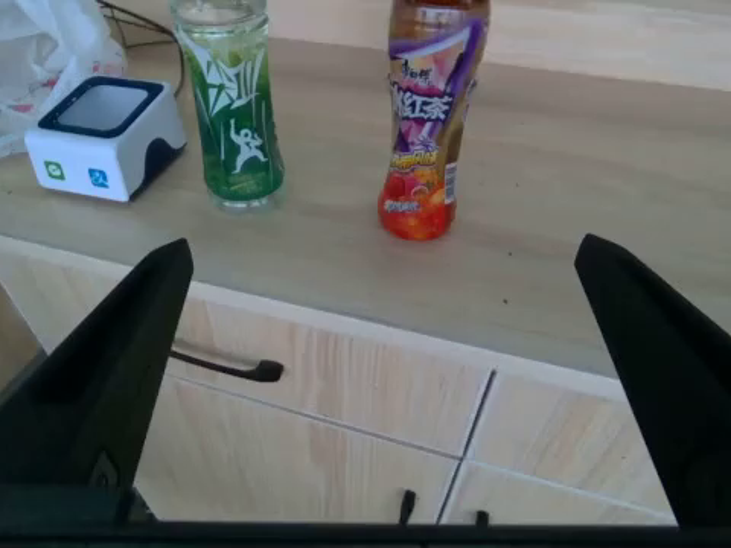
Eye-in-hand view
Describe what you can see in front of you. Between two black gripper fingers there is a light wood-grain counter holding two drink bottles, a small white device and a plastic bag, with pale wooden cabinet fronts with dark handles below.
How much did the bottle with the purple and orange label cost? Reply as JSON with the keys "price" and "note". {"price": null, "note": "I can't tell what the bottle cost from the photo."}
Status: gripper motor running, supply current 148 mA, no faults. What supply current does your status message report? The status message reports a supply current of 148 mA.
For this image, determine the depth of the counter at column 658, row 198. Report lengths in cm. Roughly is fine. 46
How far does point column 414, row 122 lie from the point of view of this shot? Report lengths in cm. Roughly is fine. 33
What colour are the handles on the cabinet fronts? Black
